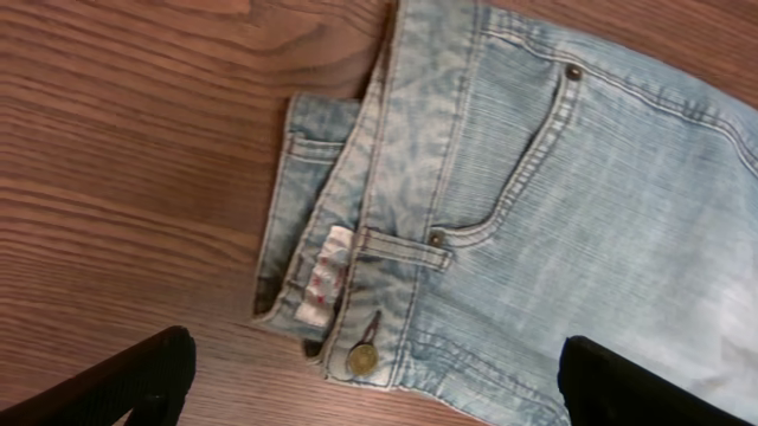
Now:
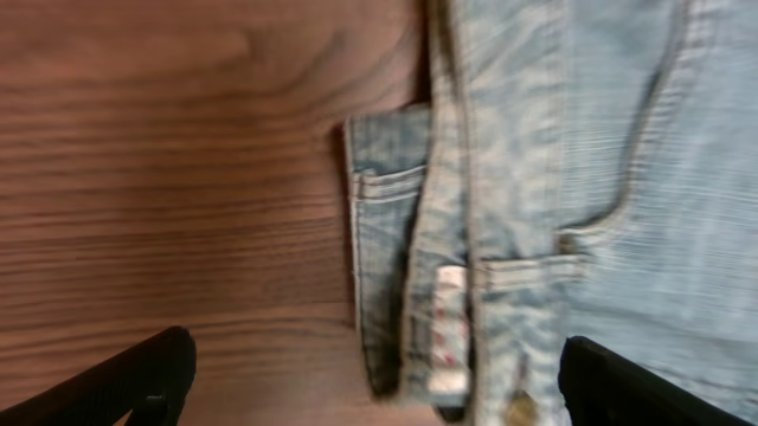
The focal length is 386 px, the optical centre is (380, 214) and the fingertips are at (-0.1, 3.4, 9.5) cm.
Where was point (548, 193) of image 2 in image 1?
[431, 194]
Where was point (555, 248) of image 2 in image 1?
[427, 239]
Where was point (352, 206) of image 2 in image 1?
[281, 159]
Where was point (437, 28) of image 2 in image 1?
[385, 47]
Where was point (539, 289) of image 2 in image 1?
[405, 265]
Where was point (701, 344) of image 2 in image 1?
[522, 351]
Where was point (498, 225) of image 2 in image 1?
[385, 204]
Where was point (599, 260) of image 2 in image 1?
[459, 260]
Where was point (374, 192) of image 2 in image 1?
[300, 151]
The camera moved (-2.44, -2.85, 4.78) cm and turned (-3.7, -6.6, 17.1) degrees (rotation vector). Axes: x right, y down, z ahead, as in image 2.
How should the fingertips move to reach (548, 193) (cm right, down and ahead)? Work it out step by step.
Match in image 1: (431, 194)
Lens distortion: small
Corrected for the turn = (431, 194) rotated by (3.7, 6.6, -17.1) degrees = (465, 147)
Shift in x = 465 - 548 = -83 px
Pixels from centre = 465 - 380 = 85 px
Depth = (focal length * move right - pixels from centre * move ahead) / shift = (386 * (-2.44) - 85 * 4.78) / (-83) = (-941.84 - 406.3) / (-83) = -1348.14 / (-83) = 16.2 cm
Right of the camera = (x - centre x) * depth / focal length = (548 - 380) * 16.2 / 386 = 7.1 cm
Down from the camera = (y - centre y) * depth / focal length = (193 - 214) * 16.2 / 386 = -0.9 cm
Offset = (right, down, depth) - fingertips = (7.1, -0.9, 16.2) - (-0.1, 3.4, 9.5) = (7.2, -4.3, 6.7) cm
Would the fingertips close on that exact spot? no
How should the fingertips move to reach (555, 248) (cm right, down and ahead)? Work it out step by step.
Match in image 1: (427, 239)
Lens distortion: small
Corrected for the turn = (427, 239) rotated by (3.7, 6.6, -17.1) degrees = (474, 193)
Shift in x = 474 - 555 = -81 px
Pixels from centre = 474 - 380 = 94 px
Depth = (focal length * move right - pixels from centre * move ahead) / shift = (386 * (-2.44) - 94 * 4.78) / (-81) = (-941.84 - 449.32) / (-81) = -1391.16 / (-81) = 17.2 cm
Right of the camera = (x - centre x) * depth / focal length = (555 - 380) * 17.2 / 386 = 7.8 cm
Down from the camera = (y - centre y) * depth / focal length = (248 - 214) * 17.2 / 386 = 1.5 cm
Offset = (right, down, depth) - fingertips = (7.8, 1.5, 17.2) - (-0.1, 3.4, 9.5) = (7.9, -1.9, 7.7) cm
Would the fingertips close on that exact spot? no
